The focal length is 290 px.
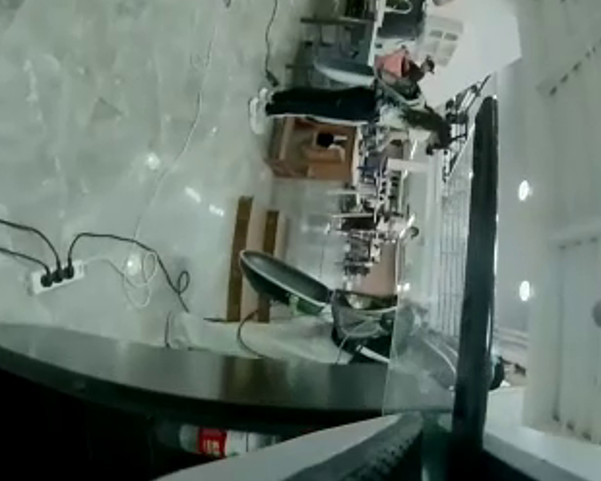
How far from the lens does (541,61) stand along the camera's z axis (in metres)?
2.518

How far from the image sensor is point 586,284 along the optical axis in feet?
5.524

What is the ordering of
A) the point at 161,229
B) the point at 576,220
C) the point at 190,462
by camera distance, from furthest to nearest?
the point at 576,220 > the point at 161,229 > the point at 190,462

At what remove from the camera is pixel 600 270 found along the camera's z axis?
1.537 metres

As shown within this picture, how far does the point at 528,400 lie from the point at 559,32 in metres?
4.368

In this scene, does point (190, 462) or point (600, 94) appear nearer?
point (190, 462)

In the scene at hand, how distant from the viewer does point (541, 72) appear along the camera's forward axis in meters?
2.491

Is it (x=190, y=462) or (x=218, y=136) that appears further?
(x=218, y=136)

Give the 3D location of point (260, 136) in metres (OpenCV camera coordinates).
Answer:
(-0.333, -0.800, 2.381)

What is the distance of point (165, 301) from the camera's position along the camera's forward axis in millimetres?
1430

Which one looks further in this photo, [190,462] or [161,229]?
[161,229]

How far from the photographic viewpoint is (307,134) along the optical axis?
2.642 meters

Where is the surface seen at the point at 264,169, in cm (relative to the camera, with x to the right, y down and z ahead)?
(-30.6, -57.8, 254.1)

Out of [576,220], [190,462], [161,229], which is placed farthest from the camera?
[576,220]

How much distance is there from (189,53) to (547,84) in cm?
354.8

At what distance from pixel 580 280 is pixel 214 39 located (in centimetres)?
326.8

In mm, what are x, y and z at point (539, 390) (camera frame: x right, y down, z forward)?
(2211, 1490, 1943)

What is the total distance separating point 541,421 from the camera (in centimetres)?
185.4

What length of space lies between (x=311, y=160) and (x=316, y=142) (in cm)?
16.3

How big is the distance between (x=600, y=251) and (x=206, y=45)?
3.109 meters

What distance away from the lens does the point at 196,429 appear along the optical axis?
0.466 meters

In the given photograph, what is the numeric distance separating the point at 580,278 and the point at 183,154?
310.6 cm

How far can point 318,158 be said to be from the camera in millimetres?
2515
